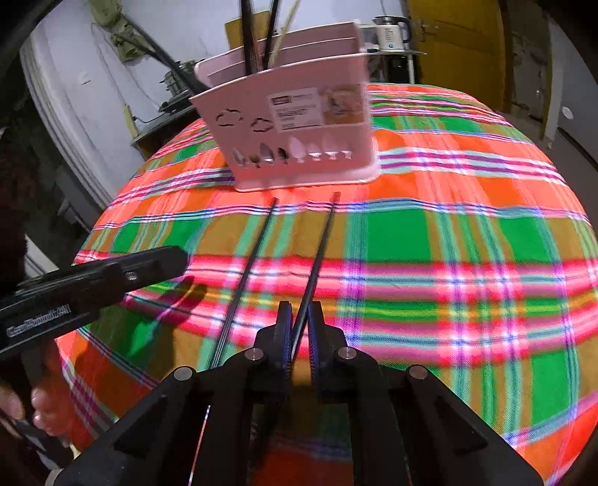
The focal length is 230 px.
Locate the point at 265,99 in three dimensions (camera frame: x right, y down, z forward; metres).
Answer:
(-0.023, -0.114, 0.145)

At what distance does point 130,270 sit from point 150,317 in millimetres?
85

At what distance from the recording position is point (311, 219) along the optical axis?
0.17m

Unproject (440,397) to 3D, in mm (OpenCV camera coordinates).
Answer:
(45, 46, 51)

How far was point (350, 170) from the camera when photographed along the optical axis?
0.19 metres

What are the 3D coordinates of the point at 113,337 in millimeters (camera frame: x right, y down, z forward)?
(-172, 81, 152)

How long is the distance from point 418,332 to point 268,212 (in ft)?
0.48

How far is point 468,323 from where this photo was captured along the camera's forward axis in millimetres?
97

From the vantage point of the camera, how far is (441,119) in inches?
8.85

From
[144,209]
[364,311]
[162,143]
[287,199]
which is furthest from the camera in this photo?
[162,143]

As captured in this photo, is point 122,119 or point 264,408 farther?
point 122,119

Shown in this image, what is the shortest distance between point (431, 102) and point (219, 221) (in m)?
0.35

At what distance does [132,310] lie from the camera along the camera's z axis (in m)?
0.17

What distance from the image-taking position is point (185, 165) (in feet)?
1.01

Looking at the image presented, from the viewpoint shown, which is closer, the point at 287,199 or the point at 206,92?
the point at 206,92

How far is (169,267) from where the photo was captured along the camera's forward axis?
4.66 inches

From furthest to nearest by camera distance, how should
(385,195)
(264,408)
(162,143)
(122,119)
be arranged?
(162,143) > (122,119) > (385,195) > (264,408)

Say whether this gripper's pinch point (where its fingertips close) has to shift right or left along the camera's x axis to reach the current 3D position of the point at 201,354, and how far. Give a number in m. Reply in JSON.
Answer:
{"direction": "left", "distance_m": 0.063}

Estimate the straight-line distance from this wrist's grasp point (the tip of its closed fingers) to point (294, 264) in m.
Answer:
0.04

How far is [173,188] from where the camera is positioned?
272mm

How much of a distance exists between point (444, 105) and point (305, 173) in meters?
0.27

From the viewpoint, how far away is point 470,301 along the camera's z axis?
103 millimetres

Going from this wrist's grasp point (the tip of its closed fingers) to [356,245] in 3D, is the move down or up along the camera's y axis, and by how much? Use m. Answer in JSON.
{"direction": "up", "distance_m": 0.040}

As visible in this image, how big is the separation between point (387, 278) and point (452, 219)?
0.07 meters

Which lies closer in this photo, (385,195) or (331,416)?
(331,416)

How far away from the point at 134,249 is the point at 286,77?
239 mm

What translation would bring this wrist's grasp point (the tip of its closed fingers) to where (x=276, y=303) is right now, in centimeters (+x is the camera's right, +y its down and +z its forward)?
(-1.4, -0.4, 1.0)
